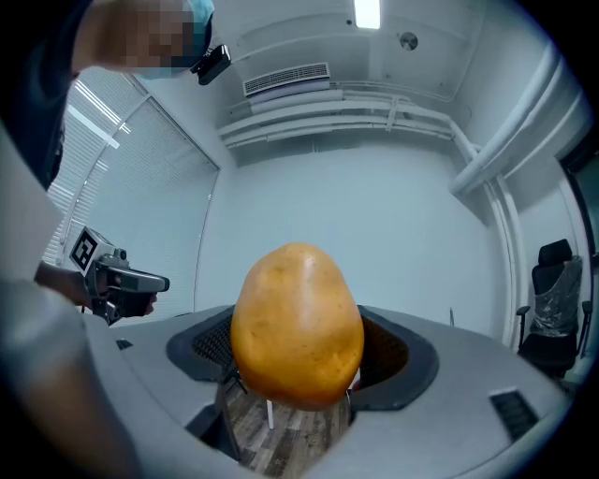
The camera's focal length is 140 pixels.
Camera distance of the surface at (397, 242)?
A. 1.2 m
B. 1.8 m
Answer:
A
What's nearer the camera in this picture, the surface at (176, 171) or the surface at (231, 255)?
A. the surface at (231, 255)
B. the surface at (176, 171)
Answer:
B
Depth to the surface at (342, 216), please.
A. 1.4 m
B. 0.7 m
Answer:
A
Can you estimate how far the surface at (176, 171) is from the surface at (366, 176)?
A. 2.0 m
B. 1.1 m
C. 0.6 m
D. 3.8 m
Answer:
A
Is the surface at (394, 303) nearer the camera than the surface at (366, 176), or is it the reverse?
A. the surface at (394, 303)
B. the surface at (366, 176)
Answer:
A
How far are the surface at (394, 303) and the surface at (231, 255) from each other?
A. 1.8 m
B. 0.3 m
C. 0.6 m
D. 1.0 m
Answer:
A
